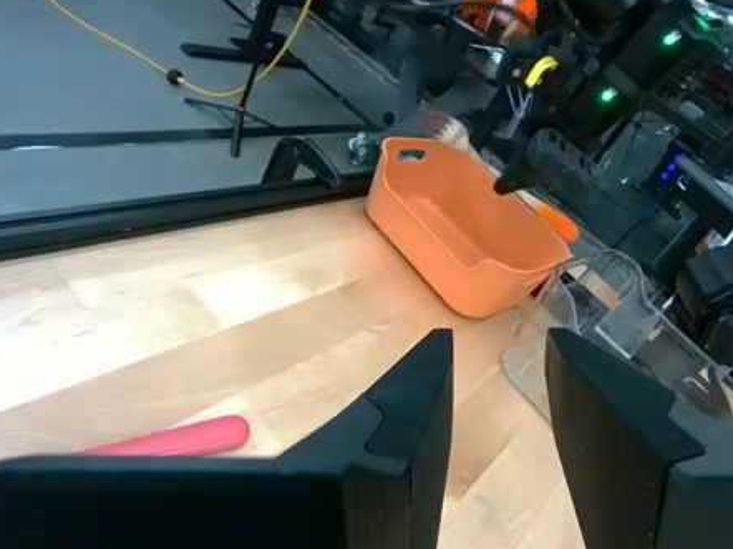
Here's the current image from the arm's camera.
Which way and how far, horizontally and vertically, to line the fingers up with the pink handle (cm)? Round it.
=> 14 cm to the left, 14 cm down
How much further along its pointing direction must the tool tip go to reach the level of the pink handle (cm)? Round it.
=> 15 cm
